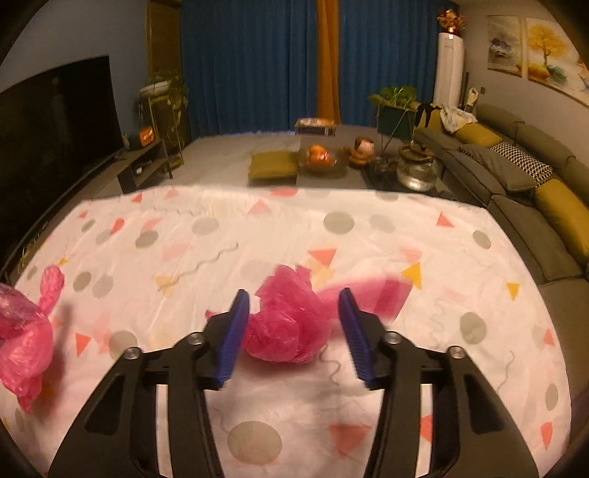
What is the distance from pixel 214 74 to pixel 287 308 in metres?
3.108

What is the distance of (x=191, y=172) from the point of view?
1842 millimetres

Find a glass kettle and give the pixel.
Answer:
(418, 172)

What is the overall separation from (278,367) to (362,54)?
303.7 centimetres

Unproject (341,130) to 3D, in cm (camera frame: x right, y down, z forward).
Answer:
(32.9, -73.7, 137.4)

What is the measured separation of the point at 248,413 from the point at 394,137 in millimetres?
1057

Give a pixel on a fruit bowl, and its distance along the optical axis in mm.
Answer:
(320, 156), 833 mm

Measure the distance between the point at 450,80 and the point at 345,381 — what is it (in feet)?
10.277

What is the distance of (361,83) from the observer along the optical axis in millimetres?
2181

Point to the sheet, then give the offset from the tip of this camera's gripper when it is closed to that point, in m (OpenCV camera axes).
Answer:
(331, 220), offset (0.040, -0.058, 0.108)

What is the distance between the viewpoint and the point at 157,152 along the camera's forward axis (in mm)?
1570

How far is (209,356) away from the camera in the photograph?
0.069m

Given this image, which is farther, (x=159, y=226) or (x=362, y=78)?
(x=362, y=78)

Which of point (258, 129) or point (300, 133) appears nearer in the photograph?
point (300, 133)

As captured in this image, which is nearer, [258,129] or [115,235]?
[115,235]

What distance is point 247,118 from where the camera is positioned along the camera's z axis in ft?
8.431

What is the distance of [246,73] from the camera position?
2178 millimetres

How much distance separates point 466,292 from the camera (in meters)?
0.161

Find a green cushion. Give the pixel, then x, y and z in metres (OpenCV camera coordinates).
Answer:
[272, 165], at (-0.135, -0.515, 1.496)

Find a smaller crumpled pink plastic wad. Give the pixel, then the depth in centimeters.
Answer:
(287, 324), 10.5 centimeters

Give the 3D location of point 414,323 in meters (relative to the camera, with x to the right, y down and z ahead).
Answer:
(0.092, 0.062, 0.146)

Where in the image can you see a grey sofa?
(533, 191)

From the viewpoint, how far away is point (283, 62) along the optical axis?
208.2cm
